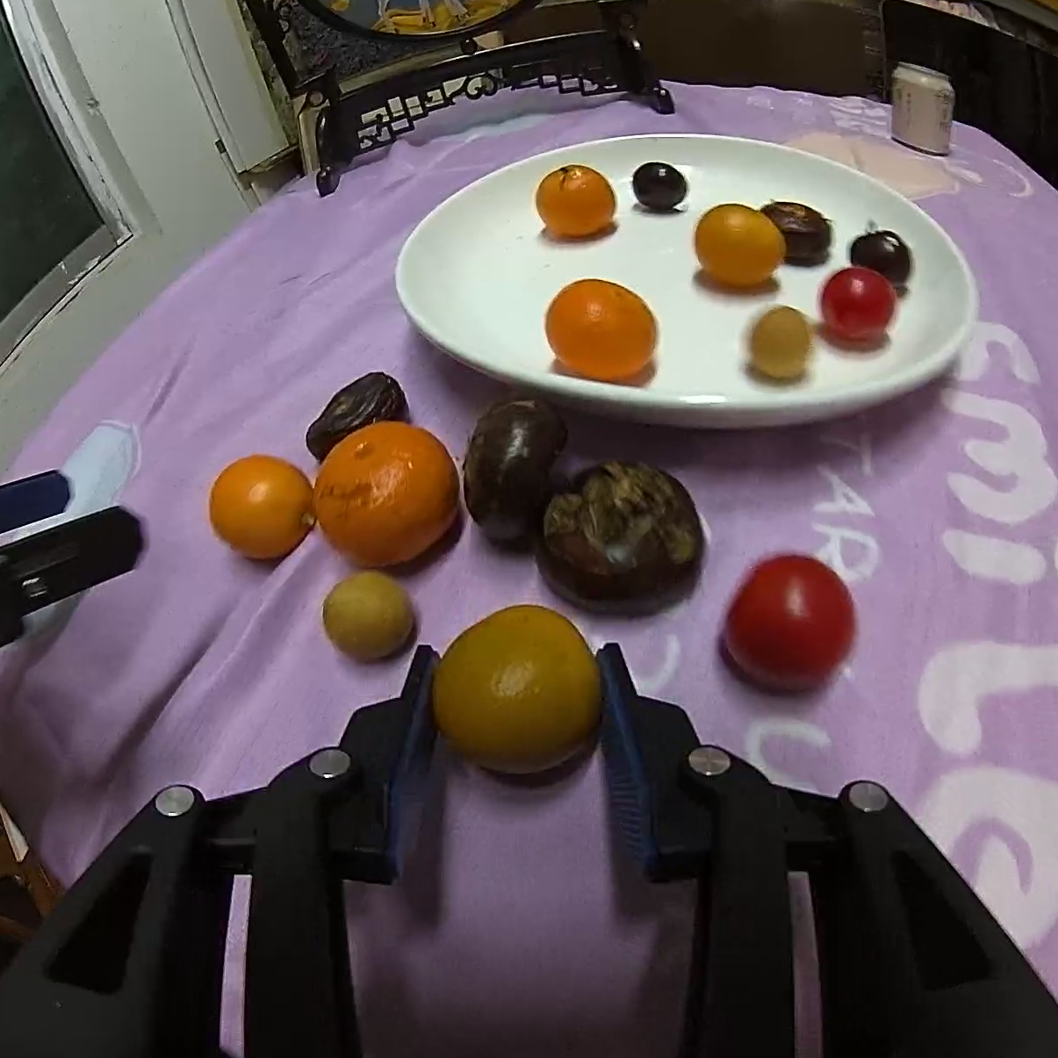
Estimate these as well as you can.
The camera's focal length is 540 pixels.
Pushing the yellow-orange fruit near (x=519, y=686) to the white oval plate near (x=457, y=302) moves it, in depth from the camera, farther
With the red tomato near (x=859, y=302) as reference, camera depth of the yellow-orange fruit near (x=519, y=686): closer.
toward the white oval plate near (x=457, y=302), the camera-relative depth direction for the tan fruit near (x=366, y=615): farther
The side of the image the red tomato near (x=859, y=302) must move toward to reach the yellow-orange fruit near (x=519, y=686) is the left.
The red tomato near (x=859, y=302), as compared with the tan fruit near (x=366, y=615), is found further to the right in the image.
In this photo, the way the white oval plate near (x=457, y=302) must go, left or right, to reach the red tomato near (x=859, y=302) is right.
Considering only the image's vertical axis, the way the white oval plate near (x=457, y=302) lies from the tan fruit near (x=366, y=615) is up.
